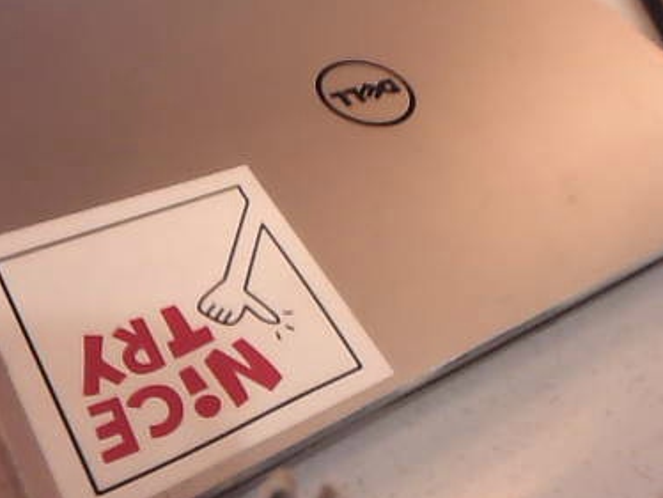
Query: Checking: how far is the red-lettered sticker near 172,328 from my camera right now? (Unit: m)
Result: About 0.228 m
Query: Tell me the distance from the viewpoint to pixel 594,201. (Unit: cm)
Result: About 29.7 cm
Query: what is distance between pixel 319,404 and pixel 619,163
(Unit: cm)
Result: About 16.8 cm
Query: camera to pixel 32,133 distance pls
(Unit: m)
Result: About 0.266 m
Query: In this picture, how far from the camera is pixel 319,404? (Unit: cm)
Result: About 22.1 cm
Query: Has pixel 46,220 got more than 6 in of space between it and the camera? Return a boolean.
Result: True
